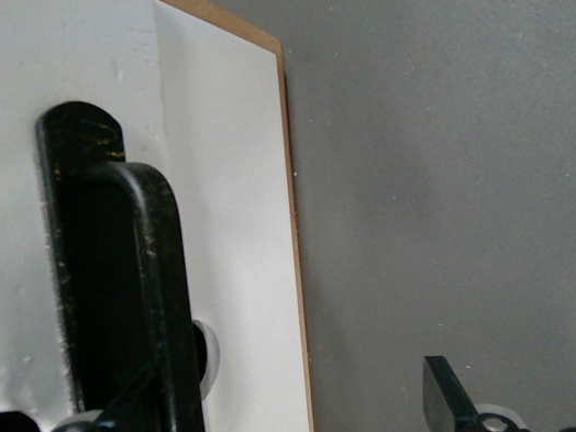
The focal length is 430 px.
| the drawer located at (x=232, y=231) in-plane gripper correction | 0.037 metres left, 0.055 metres up |
| the drawer located at (x=232, y=231) approach depth from fingertips | 0.051 metres |
